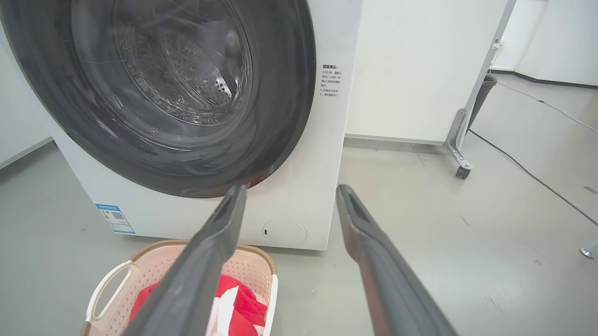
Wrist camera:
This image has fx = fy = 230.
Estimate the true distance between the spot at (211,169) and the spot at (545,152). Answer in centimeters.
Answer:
155.0 cm
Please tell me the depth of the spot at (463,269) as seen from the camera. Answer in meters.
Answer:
0.589 m
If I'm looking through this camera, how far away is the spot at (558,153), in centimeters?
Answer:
110.2 cm
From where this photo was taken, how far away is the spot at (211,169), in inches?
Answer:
17.7 in
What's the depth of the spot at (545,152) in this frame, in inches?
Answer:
43.3 in
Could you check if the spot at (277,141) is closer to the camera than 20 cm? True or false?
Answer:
false
